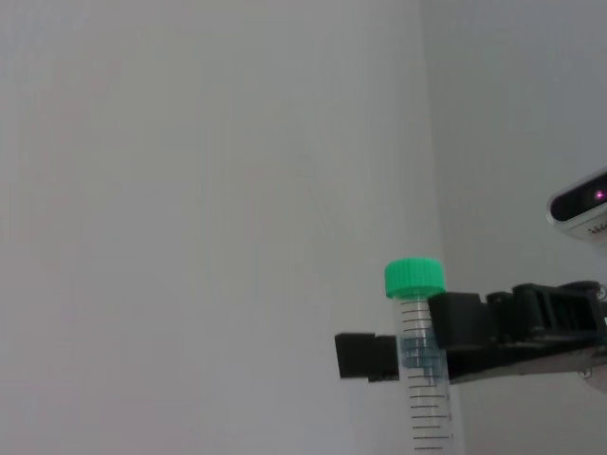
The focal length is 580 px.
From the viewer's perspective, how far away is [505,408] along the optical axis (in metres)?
0.663

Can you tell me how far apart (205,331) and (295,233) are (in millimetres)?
124

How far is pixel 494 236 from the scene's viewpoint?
0.661 m

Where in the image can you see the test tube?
(420, 365)

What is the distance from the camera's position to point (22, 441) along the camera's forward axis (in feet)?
1.044

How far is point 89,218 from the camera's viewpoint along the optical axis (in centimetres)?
37.2

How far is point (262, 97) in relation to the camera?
0.502 metres

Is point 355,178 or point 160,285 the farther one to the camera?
point 355,178

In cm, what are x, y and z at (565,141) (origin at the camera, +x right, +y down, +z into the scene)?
(28.8, -9.5, 62.5)

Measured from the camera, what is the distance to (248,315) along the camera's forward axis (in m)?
0.438

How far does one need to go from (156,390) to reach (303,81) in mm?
312

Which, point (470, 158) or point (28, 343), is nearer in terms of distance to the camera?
point (28, 343)

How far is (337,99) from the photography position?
0.573 metres

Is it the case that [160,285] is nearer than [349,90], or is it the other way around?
[160,285]

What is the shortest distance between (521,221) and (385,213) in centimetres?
16.5

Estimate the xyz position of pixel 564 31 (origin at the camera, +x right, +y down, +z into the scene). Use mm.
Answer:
(292, -217, 636)

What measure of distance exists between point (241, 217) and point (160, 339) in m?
0.118

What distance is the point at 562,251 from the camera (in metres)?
0.618
